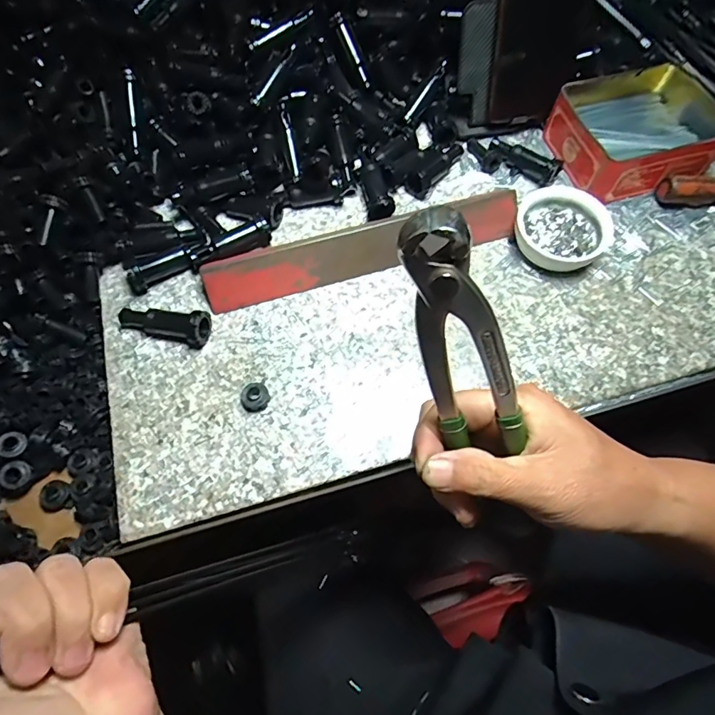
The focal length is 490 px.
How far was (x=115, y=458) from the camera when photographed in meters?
0.328

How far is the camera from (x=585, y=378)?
354 mm

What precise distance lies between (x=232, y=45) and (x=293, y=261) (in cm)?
20.3

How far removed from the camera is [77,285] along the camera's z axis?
0.375 metres

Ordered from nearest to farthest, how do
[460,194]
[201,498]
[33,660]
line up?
[33,660] → [201,498] → [460,194]

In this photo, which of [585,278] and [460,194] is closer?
[585,278]

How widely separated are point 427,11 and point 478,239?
0.732ft

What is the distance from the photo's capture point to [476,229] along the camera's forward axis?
0.410 meters

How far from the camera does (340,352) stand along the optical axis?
36.5 cm

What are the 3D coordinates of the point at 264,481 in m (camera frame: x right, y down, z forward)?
(-0.061, 0.082, 0.321)

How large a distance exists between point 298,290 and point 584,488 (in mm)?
251

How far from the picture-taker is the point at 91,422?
343mm

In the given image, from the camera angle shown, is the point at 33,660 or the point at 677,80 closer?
the point at 33,660

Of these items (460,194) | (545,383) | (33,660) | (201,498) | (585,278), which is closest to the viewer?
(33,660)

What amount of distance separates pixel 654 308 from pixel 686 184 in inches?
4.60

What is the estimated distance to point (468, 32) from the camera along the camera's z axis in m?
0.405

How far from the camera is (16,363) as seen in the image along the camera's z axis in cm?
35.2

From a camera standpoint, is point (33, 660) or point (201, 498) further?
point (201, 498)

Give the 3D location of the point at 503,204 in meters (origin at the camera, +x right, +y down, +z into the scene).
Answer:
(0.123, -0.129, 0.408)

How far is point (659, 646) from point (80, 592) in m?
0.303

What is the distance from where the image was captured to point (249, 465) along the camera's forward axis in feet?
1.069

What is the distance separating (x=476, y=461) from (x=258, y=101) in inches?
13.73

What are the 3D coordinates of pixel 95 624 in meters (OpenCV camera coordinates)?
(-0.107, 0.109, 0.199)
